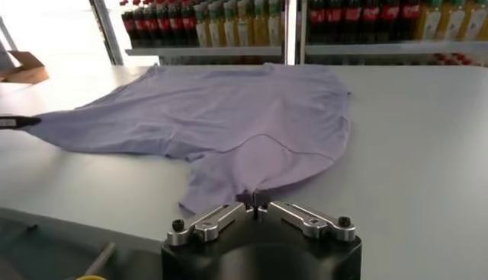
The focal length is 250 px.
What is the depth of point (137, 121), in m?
0.489
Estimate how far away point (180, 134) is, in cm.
43.0
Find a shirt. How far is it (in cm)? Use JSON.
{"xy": [228, 114], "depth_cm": 48.6}
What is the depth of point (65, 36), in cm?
228.8
